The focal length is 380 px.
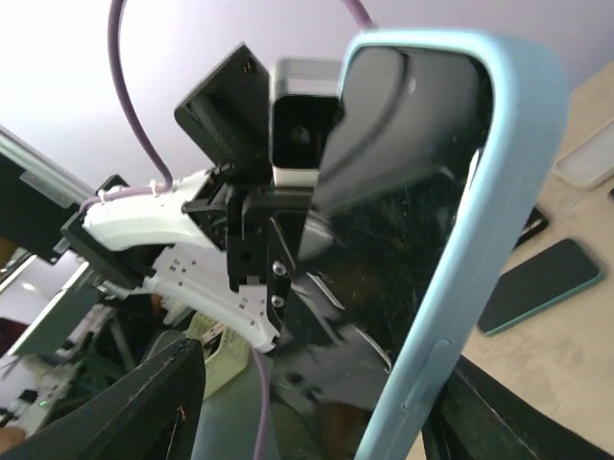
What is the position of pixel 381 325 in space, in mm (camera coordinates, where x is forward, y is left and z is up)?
(80, -16, -21)

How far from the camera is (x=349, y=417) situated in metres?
0.089

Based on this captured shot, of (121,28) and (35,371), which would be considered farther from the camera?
(35,371)

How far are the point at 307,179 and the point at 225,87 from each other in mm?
79

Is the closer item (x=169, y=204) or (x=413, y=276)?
(x=413, y=276)

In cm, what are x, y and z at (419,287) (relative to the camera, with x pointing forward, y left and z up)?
(6.9, -2.1, -1.1)

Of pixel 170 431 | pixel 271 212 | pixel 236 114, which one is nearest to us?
pixel 170 431

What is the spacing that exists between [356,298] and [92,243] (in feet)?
1.403

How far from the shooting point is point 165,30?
61.7cm

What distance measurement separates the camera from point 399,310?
0.246 ft

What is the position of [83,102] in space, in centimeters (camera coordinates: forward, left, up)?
(69.2, 41.6, 23.5)

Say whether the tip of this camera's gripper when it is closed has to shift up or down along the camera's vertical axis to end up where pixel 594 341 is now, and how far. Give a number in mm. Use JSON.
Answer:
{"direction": "down", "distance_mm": 78}

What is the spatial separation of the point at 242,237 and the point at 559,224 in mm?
453

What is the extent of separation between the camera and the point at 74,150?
749 millimetres

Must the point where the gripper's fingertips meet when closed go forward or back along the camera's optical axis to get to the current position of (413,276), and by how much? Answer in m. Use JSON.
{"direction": "back", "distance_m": 0.025}

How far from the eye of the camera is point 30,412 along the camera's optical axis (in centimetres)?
258.0

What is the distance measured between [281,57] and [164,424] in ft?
2.135

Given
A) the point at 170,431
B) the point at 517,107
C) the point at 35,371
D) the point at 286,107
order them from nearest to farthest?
1. the point at 517,107
2. the point at 170,431
3. the point at 286,107
4. the point at 35,371

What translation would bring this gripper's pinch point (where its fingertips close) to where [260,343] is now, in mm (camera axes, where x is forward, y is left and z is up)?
(423, 65, -126)

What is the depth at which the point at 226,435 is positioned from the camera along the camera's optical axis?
29.37 inches

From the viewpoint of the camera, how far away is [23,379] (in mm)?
2616

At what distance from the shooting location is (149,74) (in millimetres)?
658

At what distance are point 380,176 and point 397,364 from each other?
3.9 centimetres

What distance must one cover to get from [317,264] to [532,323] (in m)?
0.416

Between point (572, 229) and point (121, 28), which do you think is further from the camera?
point (121, 28)

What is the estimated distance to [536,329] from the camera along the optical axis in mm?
412

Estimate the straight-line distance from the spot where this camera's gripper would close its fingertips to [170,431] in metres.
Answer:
0.036
